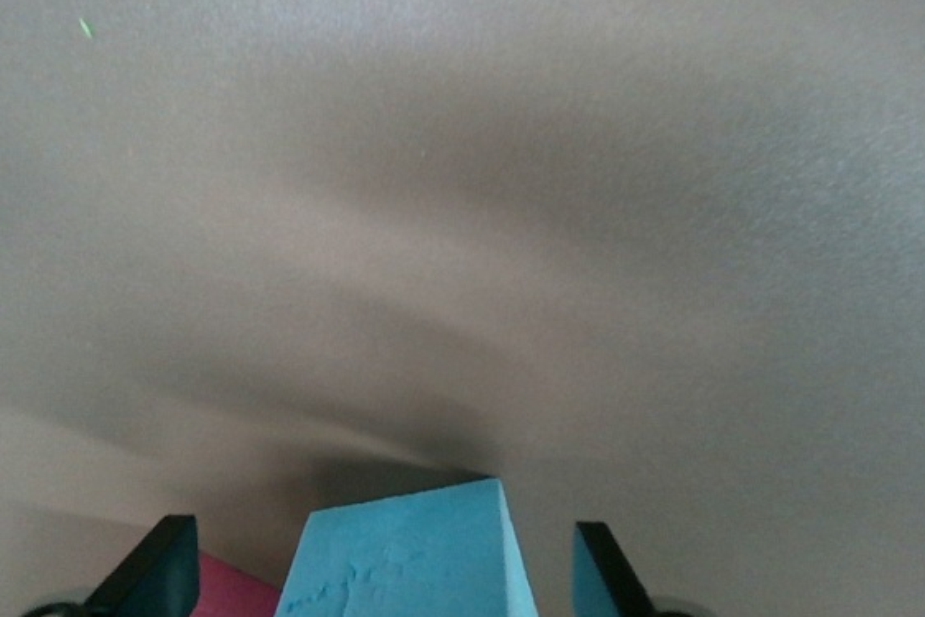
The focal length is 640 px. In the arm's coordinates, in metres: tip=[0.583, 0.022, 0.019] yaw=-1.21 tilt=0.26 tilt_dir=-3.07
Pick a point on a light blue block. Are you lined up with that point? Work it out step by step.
Light blue block: pixel (405, 606)
Spot straight below the gripper: (386, 554)
Error right in the picture ≈ 0.006 m
Error up in the picture ≈ -0.001 m
Picture right, in the arm's axes = (cos(yaw), sin(yaw)) = (cos(-1.21), sin(-1.21)) = (0.353, -0.936)
Picture up, in the arm's axes = (-sin(yaw), cos(yaw)) = (0.936, 0.353)
Move = error right × picture right + error up × picture up = 0.006 × (0.353, -0.936) + (-0.001) × (0.936, 0.353) = (0.001, -0.006) m
Goal = tip + move = (0.583, 0.022) + (0.001, -0.006) = (0.584, 0.016) m
Distance to move = √(0.001² + (-0.006)²) = 0.006 m
Lined up (within 0.02 m)? 0.006 < 0.02, so yes
